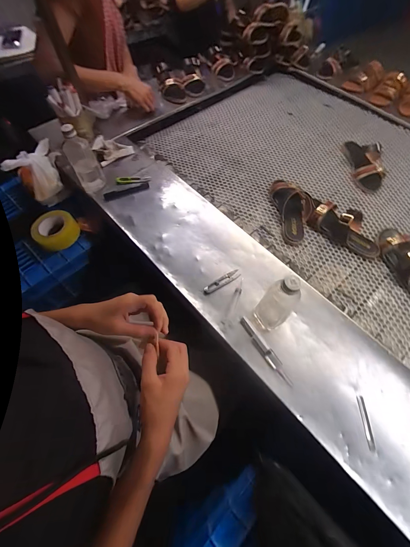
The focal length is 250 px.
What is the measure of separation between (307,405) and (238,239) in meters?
0.411

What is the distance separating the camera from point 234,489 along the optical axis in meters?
0.537

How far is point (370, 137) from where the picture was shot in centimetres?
98.6

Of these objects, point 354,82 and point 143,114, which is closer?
point 143,114

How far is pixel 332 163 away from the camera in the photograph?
85.4cm

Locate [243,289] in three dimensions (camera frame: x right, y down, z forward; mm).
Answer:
(92, 38, 591)

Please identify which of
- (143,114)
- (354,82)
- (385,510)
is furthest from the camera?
(354,82)

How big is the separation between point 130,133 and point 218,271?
25.49 inches

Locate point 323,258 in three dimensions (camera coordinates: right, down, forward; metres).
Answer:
(0.324, -0.042, 0.678)

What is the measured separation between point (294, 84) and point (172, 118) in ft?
2.063

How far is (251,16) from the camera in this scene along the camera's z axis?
1.003 meters

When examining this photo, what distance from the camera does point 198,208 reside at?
28.31 inches

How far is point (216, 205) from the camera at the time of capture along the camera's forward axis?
75.4cm

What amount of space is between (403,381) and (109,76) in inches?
45.59

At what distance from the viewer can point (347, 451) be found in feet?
1.464

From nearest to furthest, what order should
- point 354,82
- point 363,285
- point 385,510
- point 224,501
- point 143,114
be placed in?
point 385,510 < point 224,501 < point 363,285 < point 143,114 < point 354,82

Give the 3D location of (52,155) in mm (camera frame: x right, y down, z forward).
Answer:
(-497, -384, 811)

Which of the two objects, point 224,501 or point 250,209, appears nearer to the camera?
point 224,501

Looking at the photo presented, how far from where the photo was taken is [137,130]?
914 mm

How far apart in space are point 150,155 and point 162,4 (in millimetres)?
1141

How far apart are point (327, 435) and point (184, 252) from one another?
1.597 ft

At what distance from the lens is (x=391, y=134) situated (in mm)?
962

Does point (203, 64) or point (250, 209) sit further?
point (203, 64)
